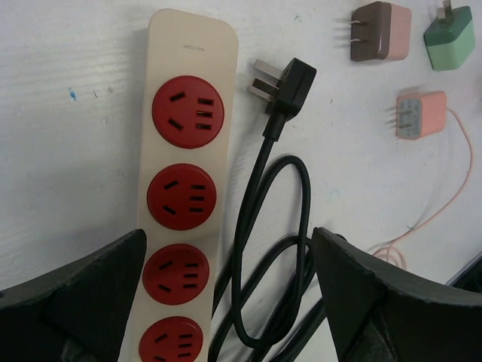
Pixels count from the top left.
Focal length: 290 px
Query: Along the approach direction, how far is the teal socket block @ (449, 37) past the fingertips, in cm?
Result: 20.4 cm.
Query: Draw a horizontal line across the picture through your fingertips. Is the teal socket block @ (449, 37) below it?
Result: No.
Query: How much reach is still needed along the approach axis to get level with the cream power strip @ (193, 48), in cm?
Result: 6.7 cm.
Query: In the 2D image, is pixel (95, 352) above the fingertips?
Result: No.
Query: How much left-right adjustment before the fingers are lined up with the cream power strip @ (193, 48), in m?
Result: 0.018 m left.
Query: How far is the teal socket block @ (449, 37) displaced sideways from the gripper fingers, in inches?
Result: 8.0 in right.
